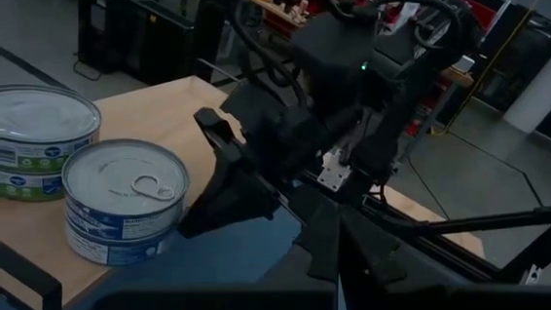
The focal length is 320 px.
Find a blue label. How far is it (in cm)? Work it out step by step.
Location: (117, 233)
Endpoints: (66, 213), (120, 239)
Size in pixels = sqrt((120 - 66)^2 + (239 - 213)^2) = 60 px
True size: about 4.2 cm
Distance = focal length * true size / size in pixels = 320 * 4.2 / 60 = 22.4 cm
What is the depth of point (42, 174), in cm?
24.5
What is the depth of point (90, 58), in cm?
230.2
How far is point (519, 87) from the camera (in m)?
4.730
